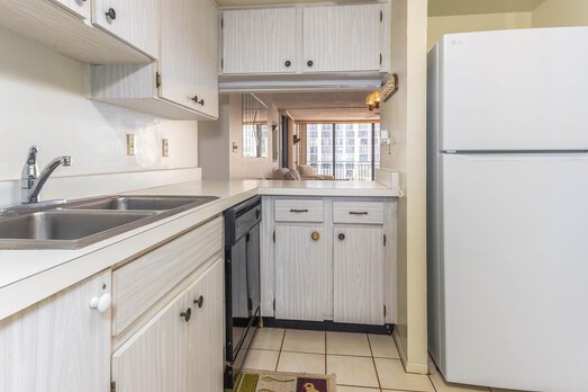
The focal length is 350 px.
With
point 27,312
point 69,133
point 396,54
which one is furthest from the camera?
point 396,54

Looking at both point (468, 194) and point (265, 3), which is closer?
point (468, 194)

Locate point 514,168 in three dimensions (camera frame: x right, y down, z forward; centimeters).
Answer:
(97, -12, 151)

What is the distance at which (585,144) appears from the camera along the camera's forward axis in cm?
146

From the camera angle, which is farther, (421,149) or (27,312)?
(421,149)

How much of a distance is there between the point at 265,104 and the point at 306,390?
176 inches

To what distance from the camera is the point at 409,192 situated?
1.76 metres

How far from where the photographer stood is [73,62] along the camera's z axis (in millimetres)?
1369

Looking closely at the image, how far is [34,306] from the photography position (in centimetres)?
52

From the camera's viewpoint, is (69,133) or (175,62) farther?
(175,62)

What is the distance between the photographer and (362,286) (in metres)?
2.09

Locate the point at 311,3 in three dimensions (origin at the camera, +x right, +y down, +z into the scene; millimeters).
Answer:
(115, -1226, 2149)

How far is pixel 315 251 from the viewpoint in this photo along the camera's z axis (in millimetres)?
2119

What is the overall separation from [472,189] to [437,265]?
400 mm

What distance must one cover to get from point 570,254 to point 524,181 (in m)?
0.37

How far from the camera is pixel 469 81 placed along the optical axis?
1.51m

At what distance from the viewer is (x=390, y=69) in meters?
2.10

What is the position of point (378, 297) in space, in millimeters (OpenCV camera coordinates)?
(503, 603, 2085)

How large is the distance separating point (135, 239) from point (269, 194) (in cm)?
134

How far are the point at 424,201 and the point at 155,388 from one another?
1400 mm

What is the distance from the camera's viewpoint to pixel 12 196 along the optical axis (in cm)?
109

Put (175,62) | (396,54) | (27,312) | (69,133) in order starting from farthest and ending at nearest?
(396,54)
(175,62)
(69,133)
(27,312)

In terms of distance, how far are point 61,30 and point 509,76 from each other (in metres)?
1.73
